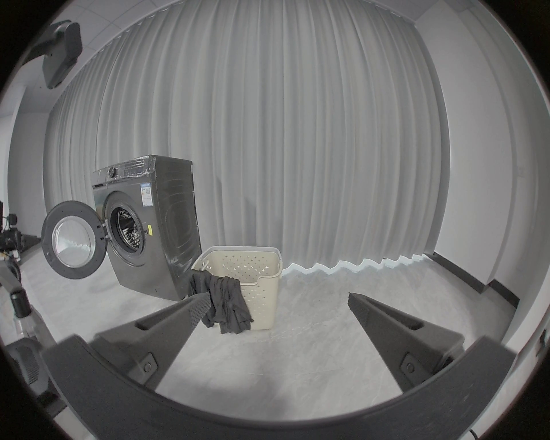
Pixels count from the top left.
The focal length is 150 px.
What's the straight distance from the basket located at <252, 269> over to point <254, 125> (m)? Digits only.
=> 0.881
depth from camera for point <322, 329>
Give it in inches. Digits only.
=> 24.6
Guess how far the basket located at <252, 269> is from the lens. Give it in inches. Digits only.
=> 31.5
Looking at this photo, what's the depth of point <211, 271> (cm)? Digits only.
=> 73.6
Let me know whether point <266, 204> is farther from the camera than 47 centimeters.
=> yes
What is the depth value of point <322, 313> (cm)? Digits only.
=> 73.1
